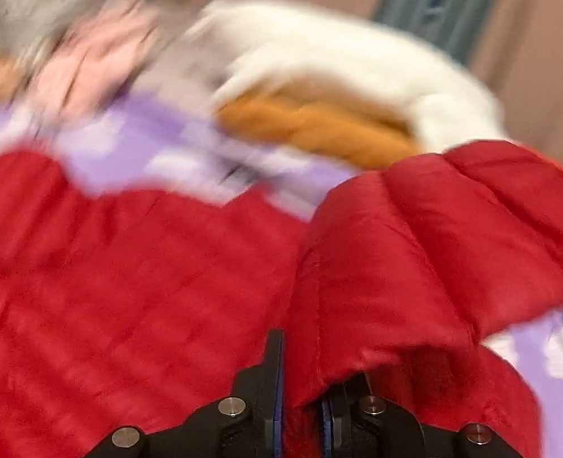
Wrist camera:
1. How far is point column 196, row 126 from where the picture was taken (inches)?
~22.9 inches.
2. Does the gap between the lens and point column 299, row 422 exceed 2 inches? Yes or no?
Yes.
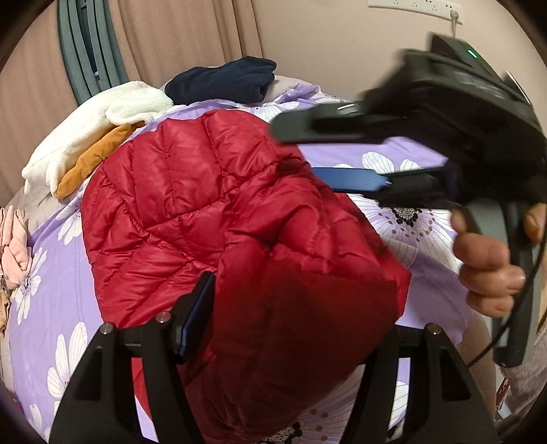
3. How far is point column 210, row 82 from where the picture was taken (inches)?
~18.4 inches.
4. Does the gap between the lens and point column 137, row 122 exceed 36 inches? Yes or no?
No.
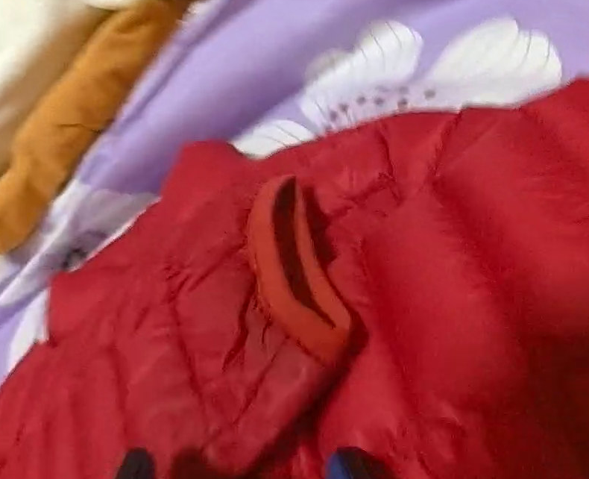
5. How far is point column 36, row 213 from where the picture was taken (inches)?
~13.7 inches.
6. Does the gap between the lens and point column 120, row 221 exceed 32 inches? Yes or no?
No.
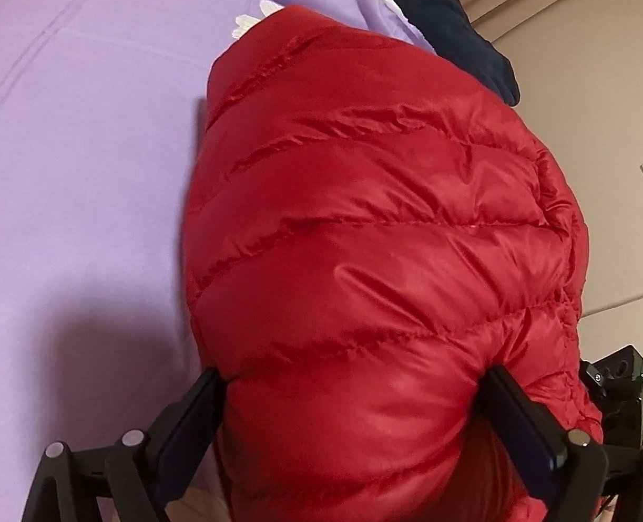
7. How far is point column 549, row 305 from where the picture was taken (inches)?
~4.1 inches.
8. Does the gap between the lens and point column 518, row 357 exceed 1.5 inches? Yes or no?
Yes.
